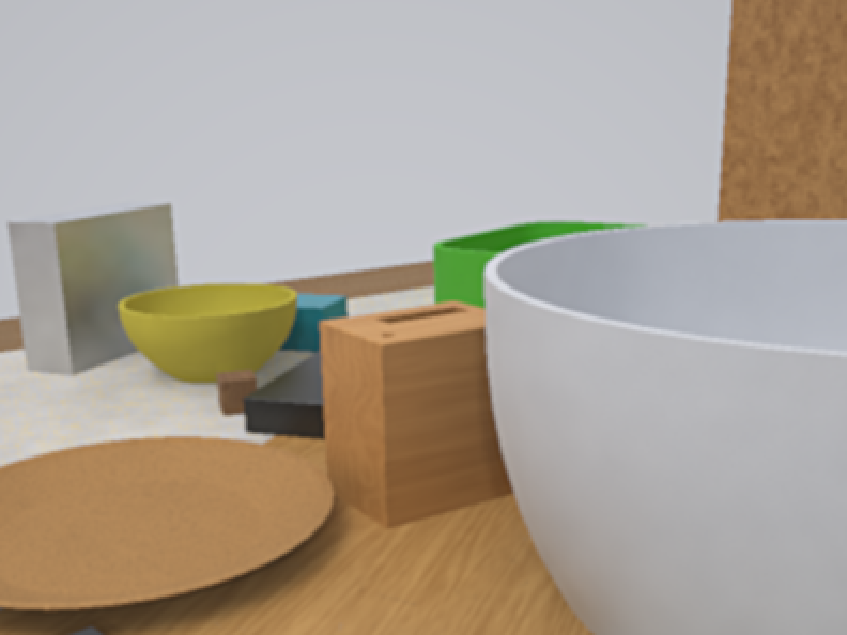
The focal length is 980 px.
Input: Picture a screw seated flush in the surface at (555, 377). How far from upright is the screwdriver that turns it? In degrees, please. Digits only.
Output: 87
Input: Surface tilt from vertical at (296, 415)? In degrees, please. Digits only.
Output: 0
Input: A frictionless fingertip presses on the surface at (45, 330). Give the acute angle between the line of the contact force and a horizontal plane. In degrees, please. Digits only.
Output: 0
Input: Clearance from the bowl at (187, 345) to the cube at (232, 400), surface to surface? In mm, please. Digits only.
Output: 27
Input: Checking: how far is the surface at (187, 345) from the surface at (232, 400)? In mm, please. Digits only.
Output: 57
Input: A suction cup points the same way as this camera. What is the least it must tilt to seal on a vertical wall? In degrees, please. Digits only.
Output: 12
